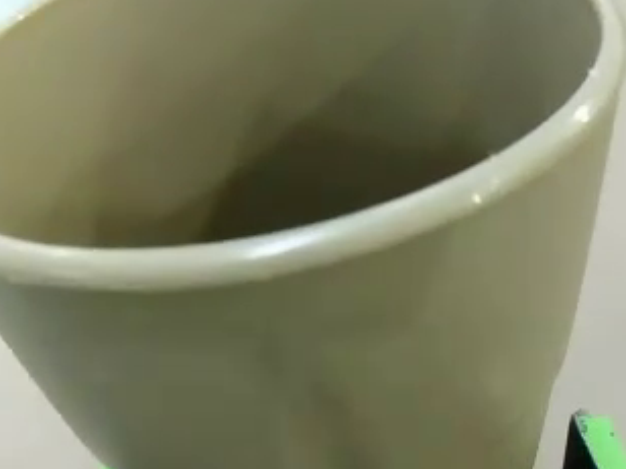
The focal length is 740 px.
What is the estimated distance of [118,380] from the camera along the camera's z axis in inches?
2.80

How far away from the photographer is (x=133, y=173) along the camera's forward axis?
122 mm

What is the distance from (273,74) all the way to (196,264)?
0.071 m

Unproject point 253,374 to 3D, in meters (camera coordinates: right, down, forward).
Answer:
(-0.006, 0.013, 0.068)

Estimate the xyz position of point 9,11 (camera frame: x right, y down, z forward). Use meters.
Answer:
(-0.347, -0.250, 0.765)

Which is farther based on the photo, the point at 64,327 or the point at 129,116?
the point at 129,116

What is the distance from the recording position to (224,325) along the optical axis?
0.211 feet

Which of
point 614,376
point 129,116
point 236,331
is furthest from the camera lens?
point 614,376

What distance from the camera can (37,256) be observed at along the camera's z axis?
65 mm

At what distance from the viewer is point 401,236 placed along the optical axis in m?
0.061

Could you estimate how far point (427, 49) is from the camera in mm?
119

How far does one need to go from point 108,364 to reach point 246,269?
2.0 cm

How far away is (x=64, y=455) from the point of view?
232 mm

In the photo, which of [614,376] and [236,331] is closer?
[236,331]

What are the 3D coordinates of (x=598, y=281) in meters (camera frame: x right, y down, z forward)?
(0.103, 0.017, 0.254)

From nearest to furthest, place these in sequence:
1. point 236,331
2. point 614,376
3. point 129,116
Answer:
point 236,331, point 129,116, point 614,376

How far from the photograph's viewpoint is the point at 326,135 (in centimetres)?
13.3

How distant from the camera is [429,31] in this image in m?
0.118

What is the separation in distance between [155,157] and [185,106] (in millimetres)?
10

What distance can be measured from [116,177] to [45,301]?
0.057 m
